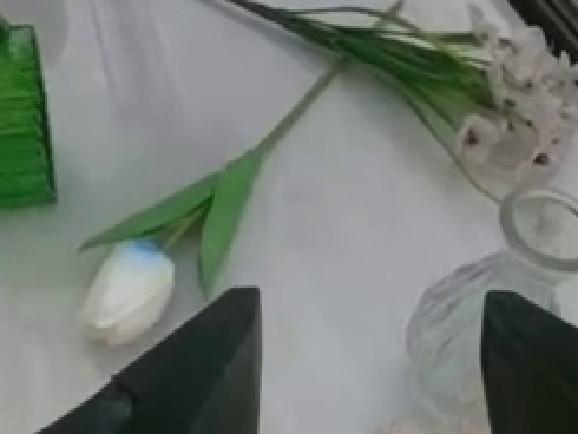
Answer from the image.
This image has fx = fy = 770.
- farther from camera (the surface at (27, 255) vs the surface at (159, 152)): the surface at (159, 152)
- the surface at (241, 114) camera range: 433 mm
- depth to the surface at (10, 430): 299 mm
